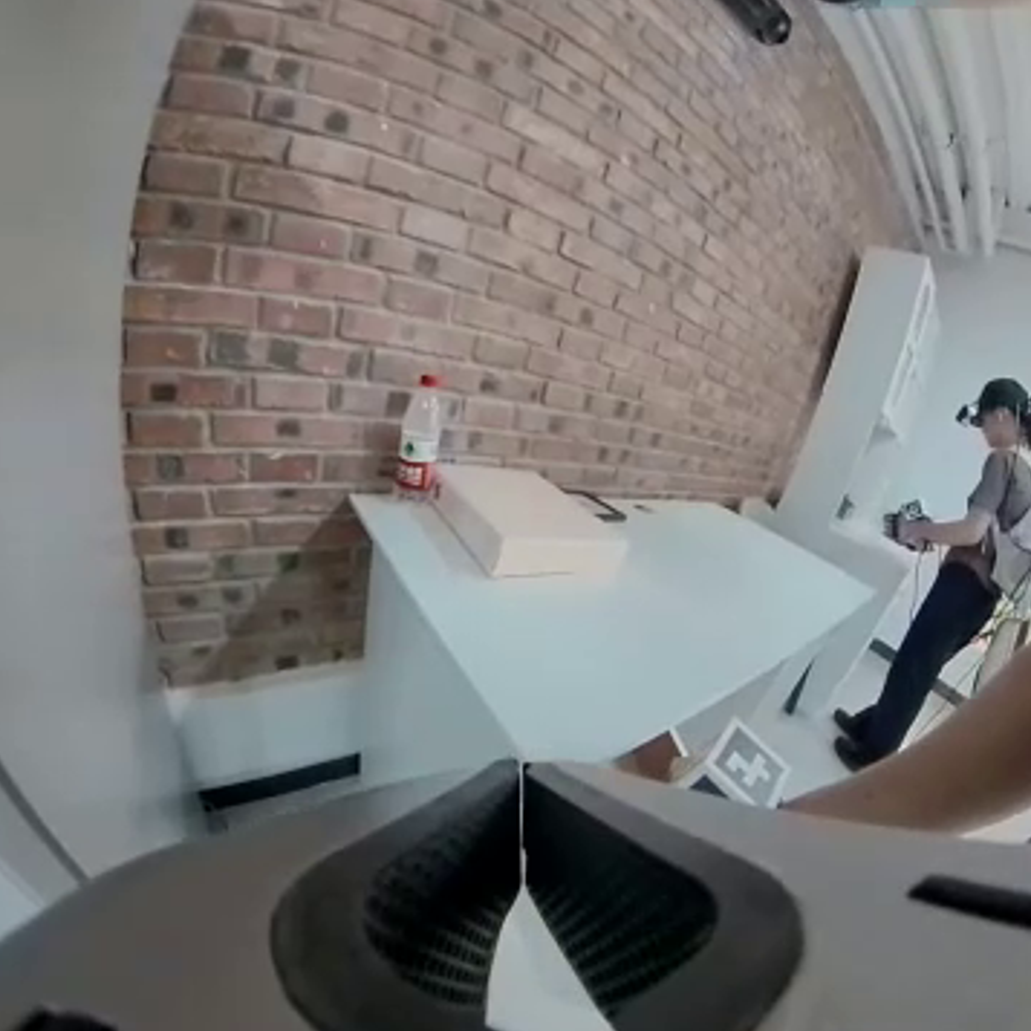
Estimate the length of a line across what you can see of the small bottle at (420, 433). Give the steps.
Actual size: about 21.2 cm
Edges: (413, 499), (428, 375)
Size in the image = sqrt((428 - 413)^2 + (499 - 375)^2) = 125 px
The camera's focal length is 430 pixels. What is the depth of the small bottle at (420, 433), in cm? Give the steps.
Depth = focal length * actual size / size in the image = 430 * 21.2 / 125 = 72.9 cm
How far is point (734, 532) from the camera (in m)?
1.167
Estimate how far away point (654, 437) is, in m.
1.163
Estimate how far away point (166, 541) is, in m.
0.598
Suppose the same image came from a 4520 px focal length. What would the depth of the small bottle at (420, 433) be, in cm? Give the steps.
Depth = focal length * actual size / size in the image = 4520 * 21.2 / 125 = 766.6 cm
